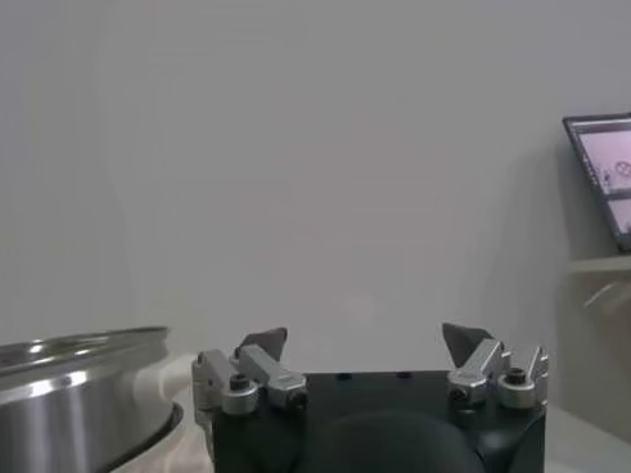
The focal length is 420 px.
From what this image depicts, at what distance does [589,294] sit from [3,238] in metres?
0.891

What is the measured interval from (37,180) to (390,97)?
54.8 cm

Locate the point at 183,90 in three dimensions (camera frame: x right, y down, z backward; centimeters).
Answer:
(-20.2, -22.4, -67.6)

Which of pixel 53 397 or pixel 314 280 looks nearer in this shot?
pixel 53 397

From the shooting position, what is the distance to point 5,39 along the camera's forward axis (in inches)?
26.74

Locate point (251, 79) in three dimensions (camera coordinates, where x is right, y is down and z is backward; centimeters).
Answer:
(-9.8, -24.5, -67.4)

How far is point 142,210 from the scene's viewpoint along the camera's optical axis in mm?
664

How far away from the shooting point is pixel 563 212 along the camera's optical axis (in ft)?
2.149

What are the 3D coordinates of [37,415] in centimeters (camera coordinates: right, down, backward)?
(-14.7, 9.6, -23.7)

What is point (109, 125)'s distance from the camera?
67.2 cm

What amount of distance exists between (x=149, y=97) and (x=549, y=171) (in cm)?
64.4

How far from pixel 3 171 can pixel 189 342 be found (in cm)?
37.4

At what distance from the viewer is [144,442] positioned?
287mm

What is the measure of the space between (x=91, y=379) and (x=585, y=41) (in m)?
0.839

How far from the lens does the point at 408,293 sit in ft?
2.114

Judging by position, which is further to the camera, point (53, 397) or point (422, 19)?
point (422, 19)

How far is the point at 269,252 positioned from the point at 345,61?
1.061 ft

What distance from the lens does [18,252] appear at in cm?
66.0

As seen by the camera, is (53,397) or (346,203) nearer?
(53,397)

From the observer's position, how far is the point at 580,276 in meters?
0.629

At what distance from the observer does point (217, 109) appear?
26.51 inches
